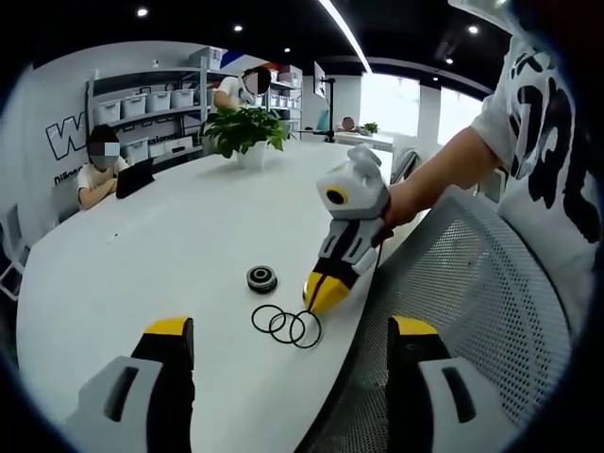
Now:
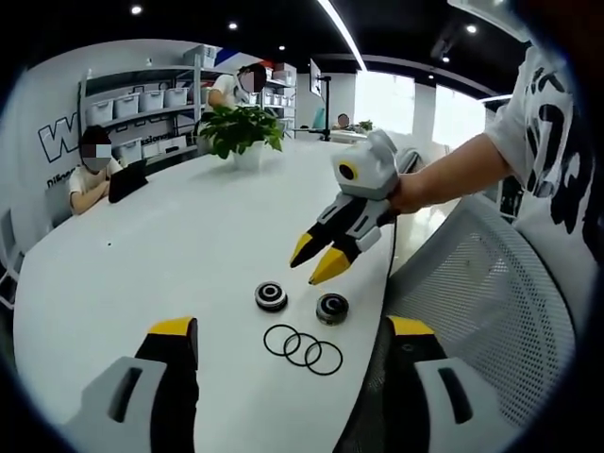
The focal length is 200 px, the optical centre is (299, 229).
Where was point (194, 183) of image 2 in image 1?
[199, 181]
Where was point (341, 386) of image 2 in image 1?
[323, 362]
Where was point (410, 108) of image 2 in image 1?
[415, 110]
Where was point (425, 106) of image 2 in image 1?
[429, 108]
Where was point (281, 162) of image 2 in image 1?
[283, 162]
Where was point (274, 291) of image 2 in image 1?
[264, 273]
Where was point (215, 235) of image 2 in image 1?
[216, 227]
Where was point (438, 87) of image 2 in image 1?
[443, 89]
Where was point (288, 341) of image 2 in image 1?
[274, 319]
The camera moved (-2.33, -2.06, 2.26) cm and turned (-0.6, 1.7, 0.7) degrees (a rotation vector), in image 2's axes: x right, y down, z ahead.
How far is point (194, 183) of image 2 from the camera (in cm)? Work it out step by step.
In image 1: (199, 181)
Lens distortion: too large to triangulate
Estimated depth ≈ 69.0 cm
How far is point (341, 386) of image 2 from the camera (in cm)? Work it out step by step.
In image 1: (323, 362)
Lens distortion: too large to triangulate
Estimated depth ≈ 16.2 cm
